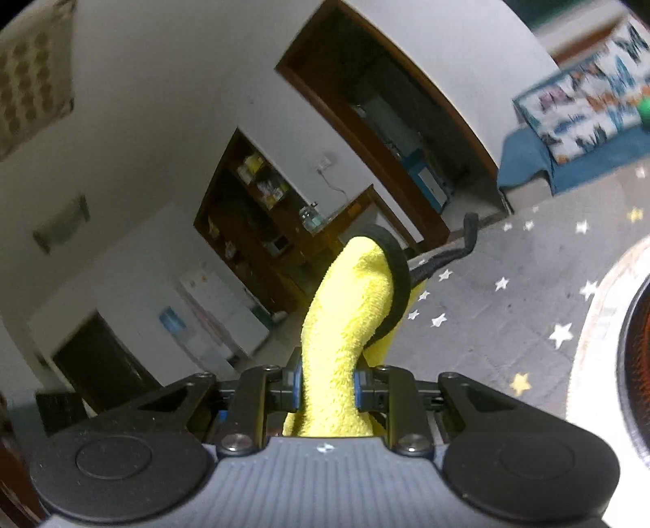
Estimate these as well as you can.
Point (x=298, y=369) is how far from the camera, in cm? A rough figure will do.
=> Close to 10 centimeters.
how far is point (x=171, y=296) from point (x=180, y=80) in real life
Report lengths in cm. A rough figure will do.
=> Somewhere around 286 centimeters.
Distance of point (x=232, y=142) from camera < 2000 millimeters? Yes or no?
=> No.
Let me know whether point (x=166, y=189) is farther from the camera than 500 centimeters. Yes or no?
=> No.
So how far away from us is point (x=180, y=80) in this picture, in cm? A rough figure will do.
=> The depth is 214 centimeters.
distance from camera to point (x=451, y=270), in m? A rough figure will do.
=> Looks like 0.41 meters.
